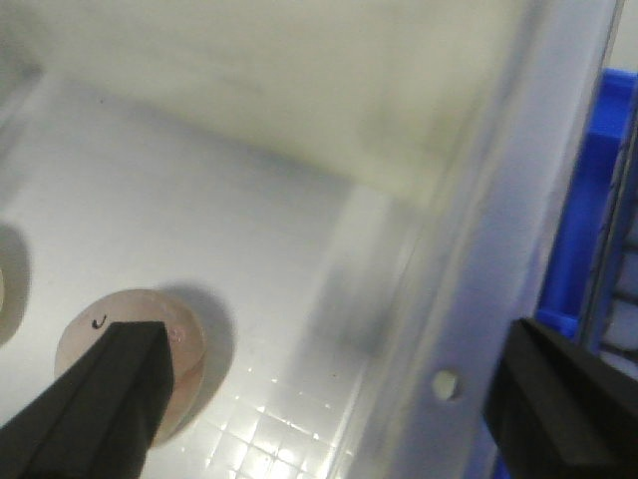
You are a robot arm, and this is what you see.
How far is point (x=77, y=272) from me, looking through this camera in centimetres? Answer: 35.3 centimetres
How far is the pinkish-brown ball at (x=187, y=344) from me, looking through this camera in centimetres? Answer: 26.9 centimetres
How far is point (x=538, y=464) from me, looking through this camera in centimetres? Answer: 7.9 centimetres
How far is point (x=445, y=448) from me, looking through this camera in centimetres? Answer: 8.0 centimetres
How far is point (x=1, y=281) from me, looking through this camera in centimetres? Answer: 35.4 centimetres
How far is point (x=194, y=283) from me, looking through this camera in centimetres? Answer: 34.3 centimetres
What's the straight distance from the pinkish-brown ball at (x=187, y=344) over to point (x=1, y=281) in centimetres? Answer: 17.9 centimetres
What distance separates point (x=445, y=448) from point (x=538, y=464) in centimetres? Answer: 1.5 centimetres
